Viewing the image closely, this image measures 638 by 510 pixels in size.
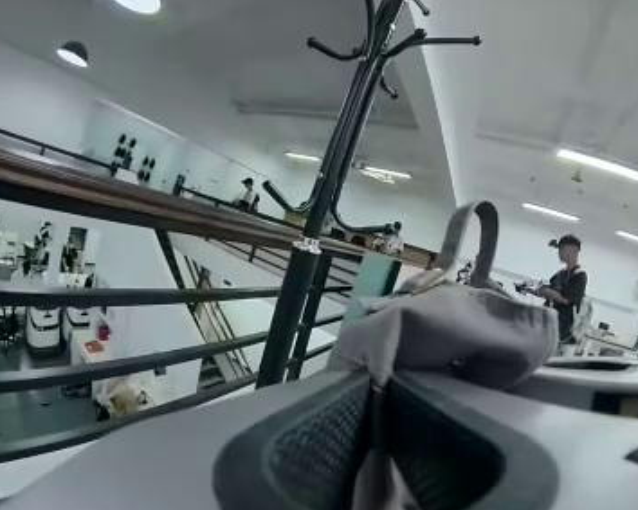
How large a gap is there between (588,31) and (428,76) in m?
1.816

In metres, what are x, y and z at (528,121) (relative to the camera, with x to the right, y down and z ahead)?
(2.794, -1.838, 2.745)

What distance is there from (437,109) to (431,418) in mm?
2073

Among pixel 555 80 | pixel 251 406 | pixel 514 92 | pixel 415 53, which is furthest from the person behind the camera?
pixel 514 92

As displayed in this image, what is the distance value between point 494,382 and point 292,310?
15.61 inches

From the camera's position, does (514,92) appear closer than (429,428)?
No

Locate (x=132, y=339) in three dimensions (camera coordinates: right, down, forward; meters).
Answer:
(-2.673, 1.198, 3.563)

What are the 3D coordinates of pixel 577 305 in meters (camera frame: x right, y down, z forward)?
(1.911, 0.420, 1.466)

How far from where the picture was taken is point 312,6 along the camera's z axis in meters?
2.328

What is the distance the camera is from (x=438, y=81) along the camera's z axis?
4.947 ft

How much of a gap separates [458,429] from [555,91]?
12.294 ft

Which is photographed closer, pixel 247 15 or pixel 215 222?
pixel 215 222

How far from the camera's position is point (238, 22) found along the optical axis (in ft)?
9.506

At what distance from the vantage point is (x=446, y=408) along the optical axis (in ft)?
0.235

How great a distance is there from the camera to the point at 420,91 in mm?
1516

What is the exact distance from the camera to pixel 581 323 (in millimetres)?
1422

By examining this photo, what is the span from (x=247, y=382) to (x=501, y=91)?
12.426 feet

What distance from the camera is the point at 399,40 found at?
114.4 cm

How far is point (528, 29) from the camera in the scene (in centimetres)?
152.5

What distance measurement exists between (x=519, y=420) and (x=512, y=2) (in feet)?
9.675

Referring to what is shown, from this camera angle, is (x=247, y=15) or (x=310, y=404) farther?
(x=247, y=15)

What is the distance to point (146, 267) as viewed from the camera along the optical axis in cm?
351.1

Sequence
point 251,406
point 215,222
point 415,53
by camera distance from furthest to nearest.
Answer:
point 415,53 → point 215,222 → point 251,406
